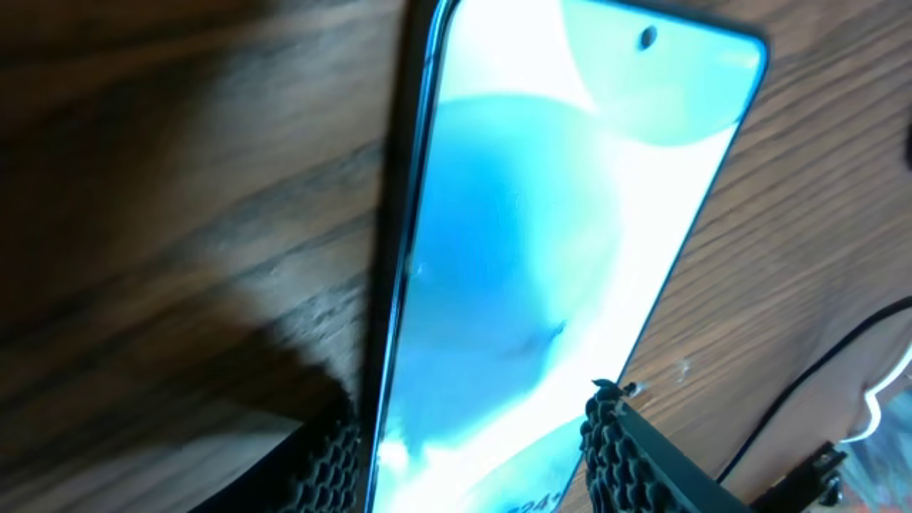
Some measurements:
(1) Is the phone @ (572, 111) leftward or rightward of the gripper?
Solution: Right
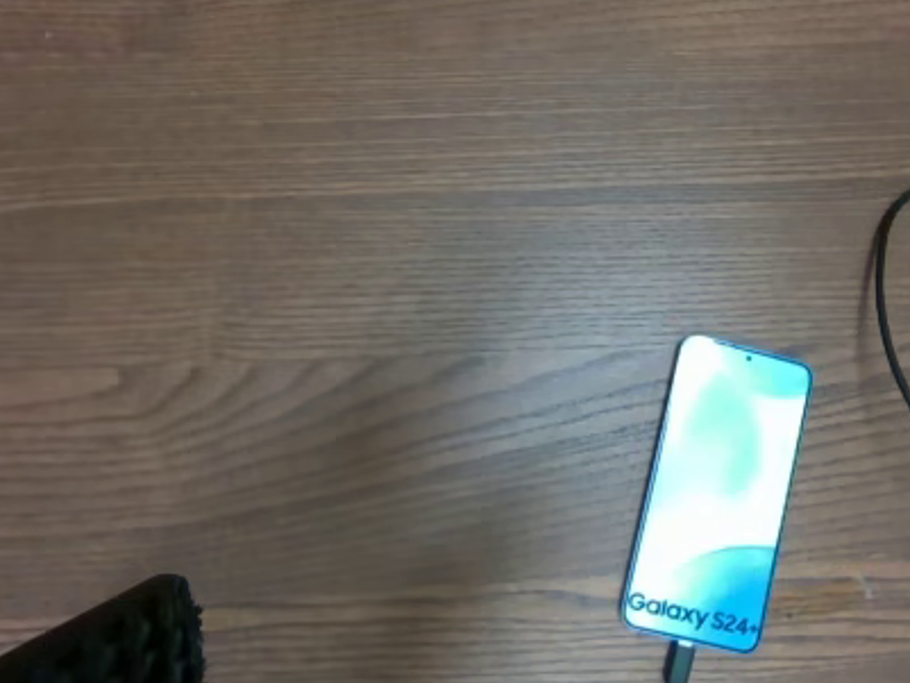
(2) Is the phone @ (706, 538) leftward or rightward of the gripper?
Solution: Right
